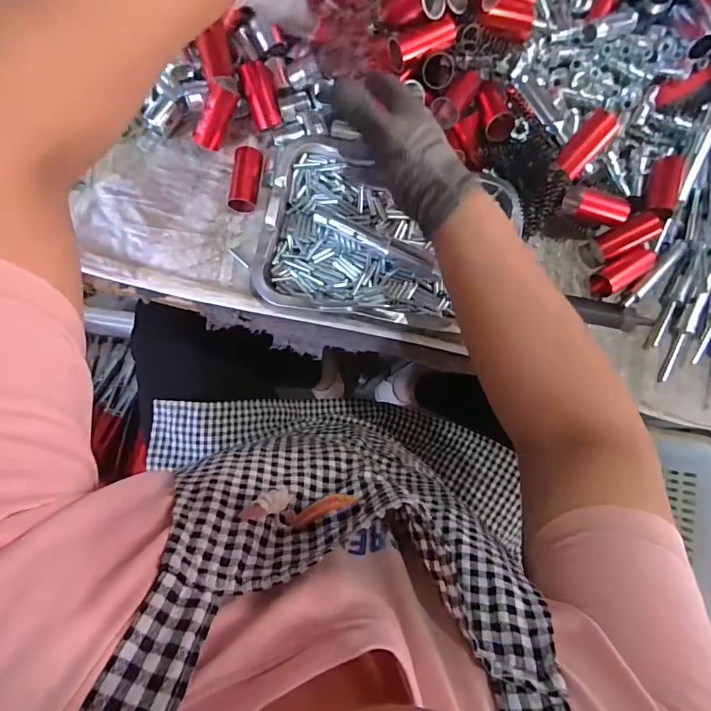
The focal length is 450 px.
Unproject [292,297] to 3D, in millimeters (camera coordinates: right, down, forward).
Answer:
(-63, -58, 449)

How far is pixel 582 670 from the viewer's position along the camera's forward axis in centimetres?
19.8

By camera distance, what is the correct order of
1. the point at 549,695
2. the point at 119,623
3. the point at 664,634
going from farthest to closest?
the point at 664,634 > the point at 549,695 > the point at 119,623

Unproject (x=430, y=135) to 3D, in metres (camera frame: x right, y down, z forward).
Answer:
(0.056, -0.163, 0.331)

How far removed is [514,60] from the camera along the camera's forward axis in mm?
476

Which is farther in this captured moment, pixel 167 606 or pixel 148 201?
pixel 148 201

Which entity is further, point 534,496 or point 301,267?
point 301,267

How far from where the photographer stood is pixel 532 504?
336mm

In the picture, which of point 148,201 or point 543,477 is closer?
point 543,477

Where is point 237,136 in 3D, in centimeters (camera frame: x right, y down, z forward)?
(-13.3, -24.6, 50.2)

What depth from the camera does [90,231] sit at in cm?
46.9

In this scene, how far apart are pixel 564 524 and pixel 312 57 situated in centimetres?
49.9

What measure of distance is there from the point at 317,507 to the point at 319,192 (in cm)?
33.0

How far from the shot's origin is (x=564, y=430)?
12.69 inches

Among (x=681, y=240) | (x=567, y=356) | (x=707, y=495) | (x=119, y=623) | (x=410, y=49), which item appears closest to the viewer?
(x=119, y=623)

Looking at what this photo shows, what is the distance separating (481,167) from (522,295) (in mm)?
227

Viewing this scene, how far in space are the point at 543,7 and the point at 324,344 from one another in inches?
18.14

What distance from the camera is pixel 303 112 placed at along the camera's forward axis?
48.0 centimetres

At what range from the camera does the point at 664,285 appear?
49.6cm

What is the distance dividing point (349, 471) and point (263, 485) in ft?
0.217

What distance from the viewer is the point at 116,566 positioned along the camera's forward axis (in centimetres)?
18.4

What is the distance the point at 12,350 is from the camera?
0.611 ft

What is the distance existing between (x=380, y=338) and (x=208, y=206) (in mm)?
232
